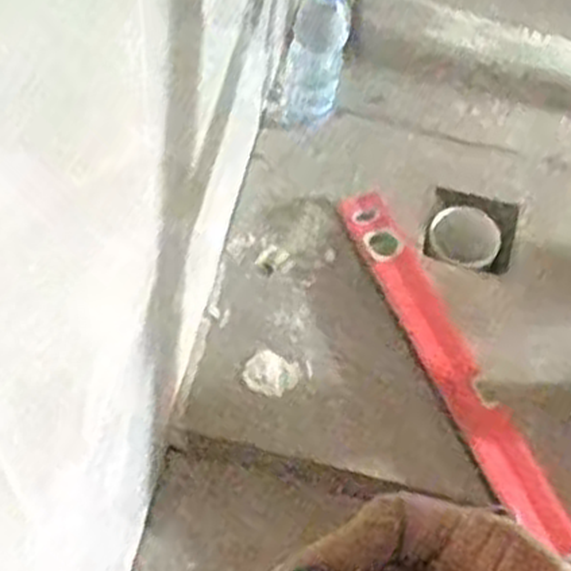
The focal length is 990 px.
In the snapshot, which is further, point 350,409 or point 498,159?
point 498,159

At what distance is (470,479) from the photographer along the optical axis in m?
1.071

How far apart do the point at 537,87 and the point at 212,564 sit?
2.510ft

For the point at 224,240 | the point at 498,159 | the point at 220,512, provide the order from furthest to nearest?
the point at 498,159 → the point at 224,240 → the point at 220,512

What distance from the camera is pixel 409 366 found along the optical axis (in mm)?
1119

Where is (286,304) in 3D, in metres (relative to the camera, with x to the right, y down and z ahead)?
(0.002, 0.023, 1.181)

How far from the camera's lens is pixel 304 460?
1083 millimetres

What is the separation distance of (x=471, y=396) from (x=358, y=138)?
40.2 centimetres

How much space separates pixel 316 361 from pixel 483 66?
51.7cm

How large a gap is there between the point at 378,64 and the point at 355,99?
0.067 meters

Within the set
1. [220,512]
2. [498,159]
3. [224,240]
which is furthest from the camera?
[498,159]

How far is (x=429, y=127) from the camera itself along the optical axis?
4.625 feet

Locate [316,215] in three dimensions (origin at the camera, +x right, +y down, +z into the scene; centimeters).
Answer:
(3.9, -8.7, 123.8)

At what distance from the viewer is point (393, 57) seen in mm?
1415

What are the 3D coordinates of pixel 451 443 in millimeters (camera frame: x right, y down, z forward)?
(184, 175, 1088)

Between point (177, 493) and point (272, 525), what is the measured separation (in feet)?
0.361

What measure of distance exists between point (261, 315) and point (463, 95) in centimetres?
46.4

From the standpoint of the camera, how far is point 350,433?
43.36 inches

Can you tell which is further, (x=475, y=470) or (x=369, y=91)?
(x=369, y=91)

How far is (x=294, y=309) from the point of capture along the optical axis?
1180mm

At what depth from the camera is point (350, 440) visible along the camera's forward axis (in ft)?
3.610

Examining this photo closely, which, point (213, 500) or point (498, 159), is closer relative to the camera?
point (213, 500)

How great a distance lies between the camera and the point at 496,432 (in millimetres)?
1086
